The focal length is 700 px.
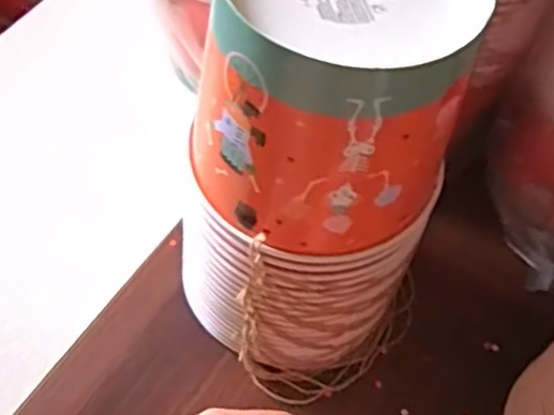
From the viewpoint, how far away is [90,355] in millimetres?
531

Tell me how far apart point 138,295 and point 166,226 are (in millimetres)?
71

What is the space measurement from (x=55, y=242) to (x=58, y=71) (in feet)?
0.661

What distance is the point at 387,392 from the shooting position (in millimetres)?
543

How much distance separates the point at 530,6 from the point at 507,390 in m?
0.281

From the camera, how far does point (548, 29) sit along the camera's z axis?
0.492m

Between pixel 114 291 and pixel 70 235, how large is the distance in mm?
81

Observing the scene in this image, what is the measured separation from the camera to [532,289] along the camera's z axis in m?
0.603

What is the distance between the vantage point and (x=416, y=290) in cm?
59.1

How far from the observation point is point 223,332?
517 mm

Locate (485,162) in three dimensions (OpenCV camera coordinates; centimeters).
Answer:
(17.4, -3.7, 61.0)

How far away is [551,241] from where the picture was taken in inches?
24.31

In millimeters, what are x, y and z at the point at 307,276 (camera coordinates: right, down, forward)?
(17, 42, 419)

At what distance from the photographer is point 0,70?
695 mm

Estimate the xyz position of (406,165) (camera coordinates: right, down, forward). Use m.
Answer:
(0.065, -0.021, 0.366)

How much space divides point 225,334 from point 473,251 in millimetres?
236

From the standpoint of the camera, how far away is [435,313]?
1.916 ft
